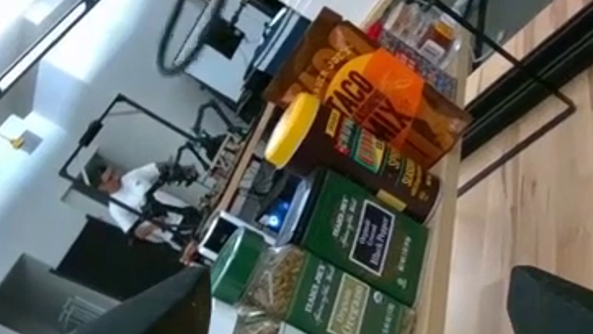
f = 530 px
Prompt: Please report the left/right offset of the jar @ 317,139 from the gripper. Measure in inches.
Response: left by 0.5 inches

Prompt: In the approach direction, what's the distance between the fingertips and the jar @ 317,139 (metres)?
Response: 0.209 metres

